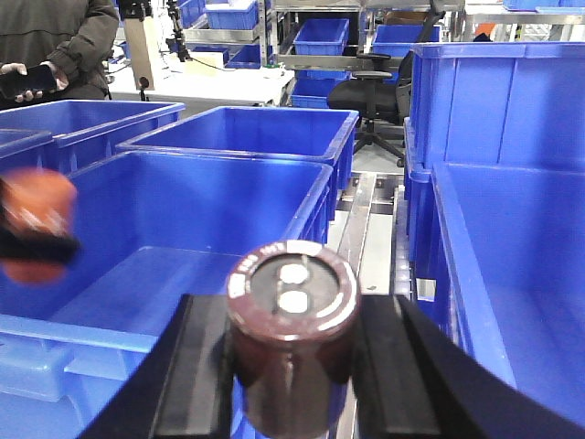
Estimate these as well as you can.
Say the depth of the dark jacket at pixel [64, 37]. Tell me briefly. -> 1410 mm.
Which is more close to camera, the steel rail at pixel [362, 229] or the blue plastic bin at pixel [192, 206]? Tell me briefly. -> The blue plastic bin is nearer.
Identify whichever of point [342, 363] and point [189, 234] lies farther from the camera. Tell me briefly. -> The more distant is point [189, 234].
Along the viewing direction, how far away is point [334, 376]? Tell me briefly. -> Maybe 82 mm.
Along the viewing direction, how far away is the dark maroon cylindrical capacitor at pixel [291, 288]? Tell me briefly. -> The dark maroon cylindrical capacitor at pixel [291, 288] sits about 89 mm away.
